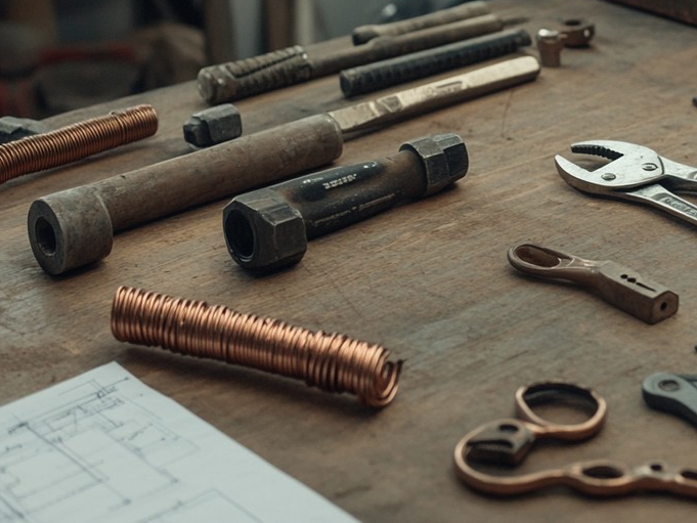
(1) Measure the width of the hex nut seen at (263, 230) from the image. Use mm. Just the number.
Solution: 50
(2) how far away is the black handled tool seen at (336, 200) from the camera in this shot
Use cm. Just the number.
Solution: 131.9
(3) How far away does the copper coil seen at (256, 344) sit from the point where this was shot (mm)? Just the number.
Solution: 1161
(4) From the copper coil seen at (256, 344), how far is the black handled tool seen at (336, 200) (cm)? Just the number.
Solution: 17.8
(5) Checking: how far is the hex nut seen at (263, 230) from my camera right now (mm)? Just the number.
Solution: 1247
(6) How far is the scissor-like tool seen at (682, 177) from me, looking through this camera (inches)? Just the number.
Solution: 54.1
